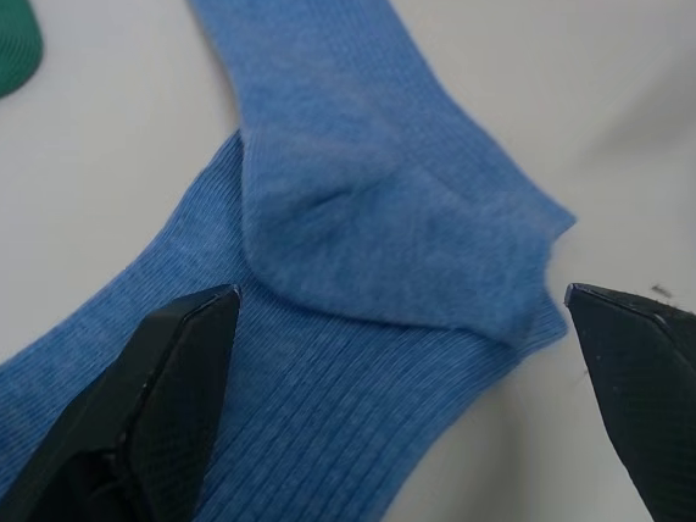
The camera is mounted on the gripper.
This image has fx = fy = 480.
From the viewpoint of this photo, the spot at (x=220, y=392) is 0.09 m away.
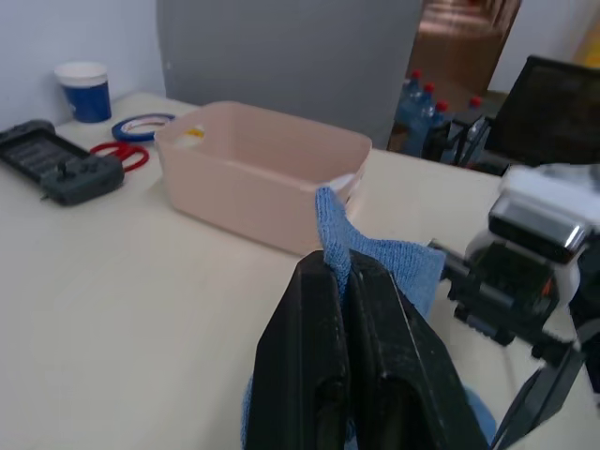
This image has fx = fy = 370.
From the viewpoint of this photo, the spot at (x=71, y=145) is 0.51 m away.
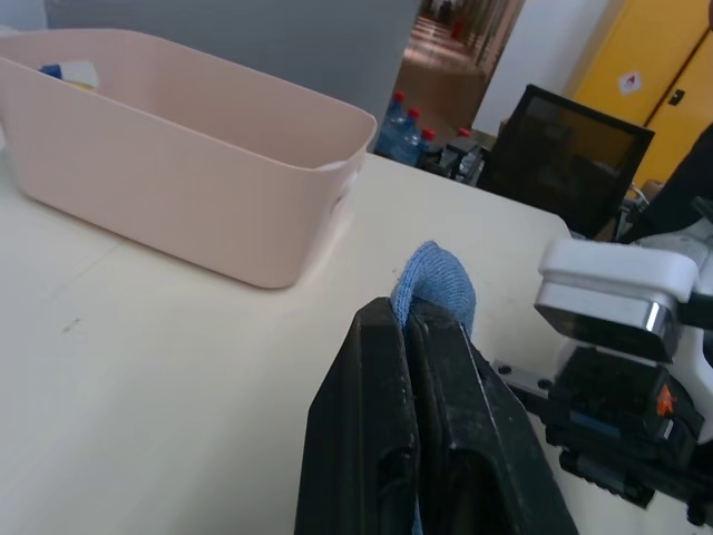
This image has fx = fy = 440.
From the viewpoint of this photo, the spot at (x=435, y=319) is 0.08 m away.
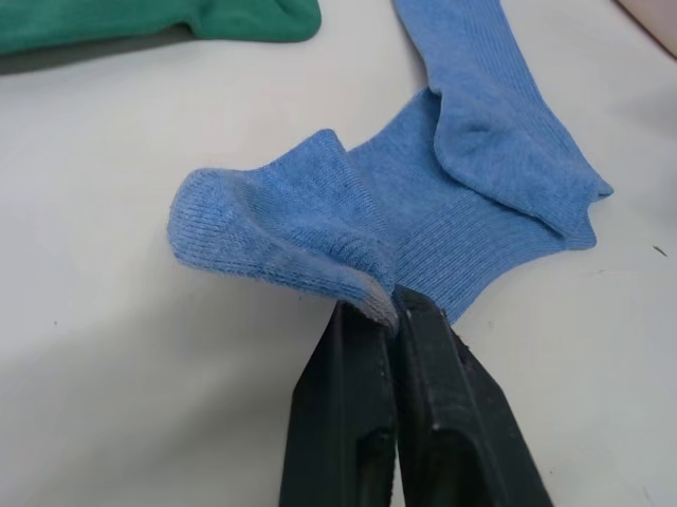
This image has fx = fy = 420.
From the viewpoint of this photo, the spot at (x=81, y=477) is 0.10 m away.
